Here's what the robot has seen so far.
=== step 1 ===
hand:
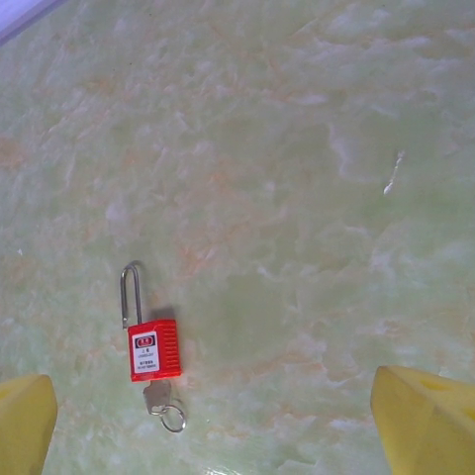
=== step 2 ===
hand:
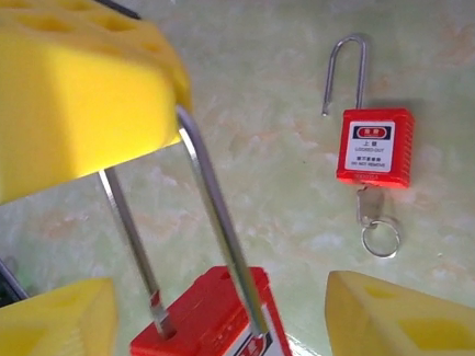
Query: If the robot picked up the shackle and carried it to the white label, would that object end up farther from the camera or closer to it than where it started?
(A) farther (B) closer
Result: A
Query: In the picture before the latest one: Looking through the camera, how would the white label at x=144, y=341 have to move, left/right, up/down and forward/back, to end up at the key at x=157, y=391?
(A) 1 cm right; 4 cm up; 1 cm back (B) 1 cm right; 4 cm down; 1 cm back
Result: B
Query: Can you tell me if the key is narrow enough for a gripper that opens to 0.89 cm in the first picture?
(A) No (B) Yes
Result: A
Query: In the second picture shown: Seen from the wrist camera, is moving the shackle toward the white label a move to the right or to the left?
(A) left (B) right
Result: B
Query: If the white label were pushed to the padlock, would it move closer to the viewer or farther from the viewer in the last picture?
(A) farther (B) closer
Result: B
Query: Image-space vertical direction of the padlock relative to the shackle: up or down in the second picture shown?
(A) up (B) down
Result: B
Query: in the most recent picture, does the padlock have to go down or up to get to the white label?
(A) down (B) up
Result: B
